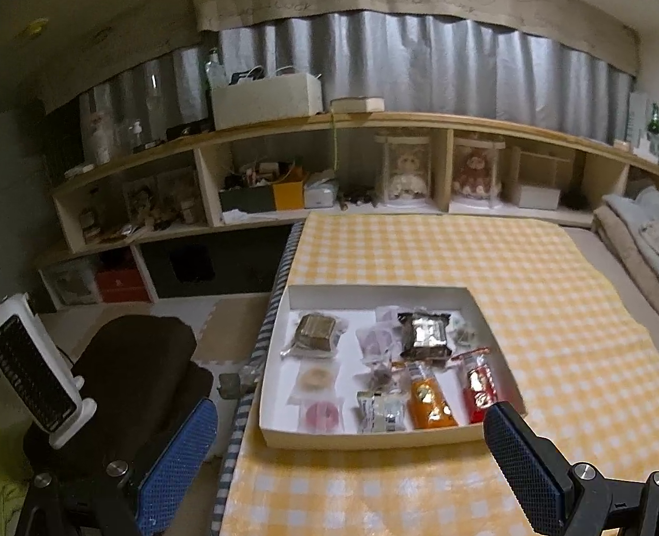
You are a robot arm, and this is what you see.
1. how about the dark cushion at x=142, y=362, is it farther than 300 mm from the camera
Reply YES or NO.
YES.
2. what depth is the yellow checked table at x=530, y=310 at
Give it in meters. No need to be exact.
0.54 m.
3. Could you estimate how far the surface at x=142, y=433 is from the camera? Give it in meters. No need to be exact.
0.41 m.
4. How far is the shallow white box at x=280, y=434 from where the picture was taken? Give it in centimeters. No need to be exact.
31 cm.
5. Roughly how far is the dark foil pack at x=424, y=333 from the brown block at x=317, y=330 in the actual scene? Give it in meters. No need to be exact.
0.16 m.
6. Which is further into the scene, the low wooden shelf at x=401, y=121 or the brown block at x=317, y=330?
The low wooden shelf.
